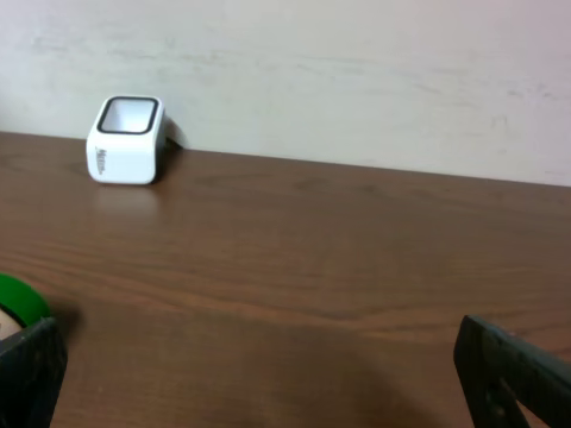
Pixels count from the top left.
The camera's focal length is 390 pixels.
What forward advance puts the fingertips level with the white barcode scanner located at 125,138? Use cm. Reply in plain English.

The along-axis distance from the fingertips to the white barcode scanner located at 125,138 works out to 40.4 centimetres.

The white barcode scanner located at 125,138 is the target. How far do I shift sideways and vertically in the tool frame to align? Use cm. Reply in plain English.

To line the gripper up with the white barcode scanner located at 125,138 in its own frame, it should move 16.6 centimetres left and 4.5 centimetres down.

